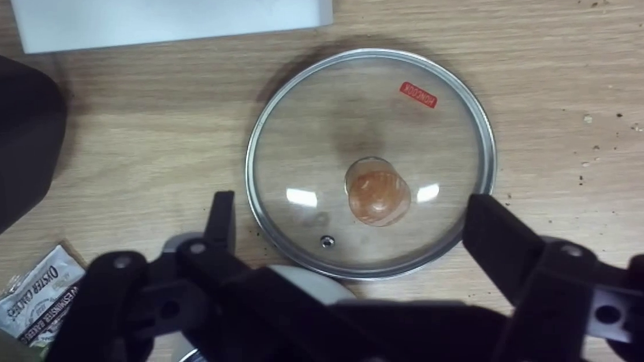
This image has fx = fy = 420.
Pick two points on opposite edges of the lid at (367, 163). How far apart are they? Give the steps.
Real span ≈ 17.1 cm
Edges: (302, 264), (434, 63)
Span in the image = √((434 − 302)² + (264 − 63)²) = 240 px
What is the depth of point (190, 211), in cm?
32.3
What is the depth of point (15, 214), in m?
0.265
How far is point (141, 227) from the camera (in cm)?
32.8
